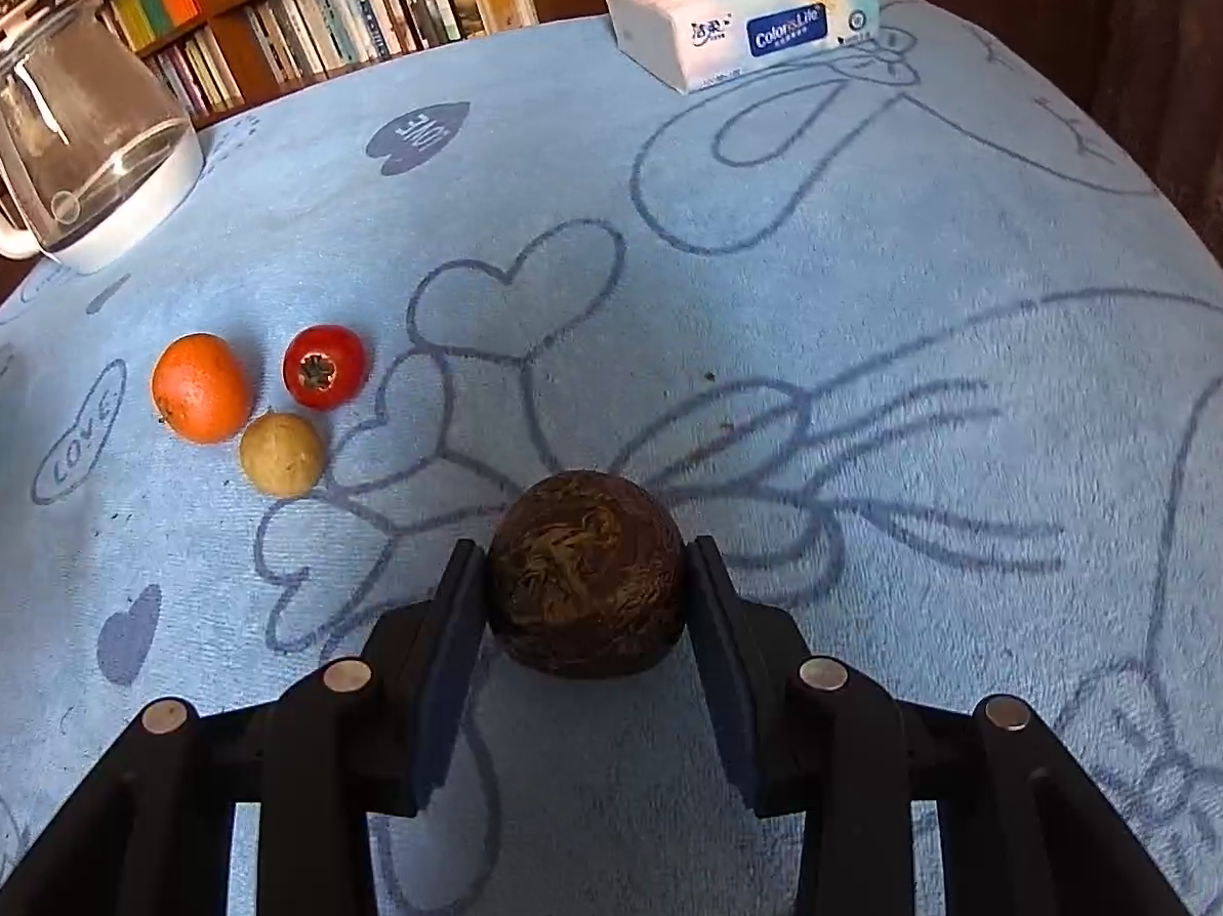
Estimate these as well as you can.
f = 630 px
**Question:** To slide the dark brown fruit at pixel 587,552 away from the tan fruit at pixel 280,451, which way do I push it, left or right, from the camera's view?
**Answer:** right

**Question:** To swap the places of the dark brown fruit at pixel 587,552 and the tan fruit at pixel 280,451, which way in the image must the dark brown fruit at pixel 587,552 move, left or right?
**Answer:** left

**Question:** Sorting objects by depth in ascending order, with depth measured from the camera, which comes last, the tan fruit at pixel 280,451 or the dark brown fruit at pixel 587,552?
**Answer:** the tan fruit

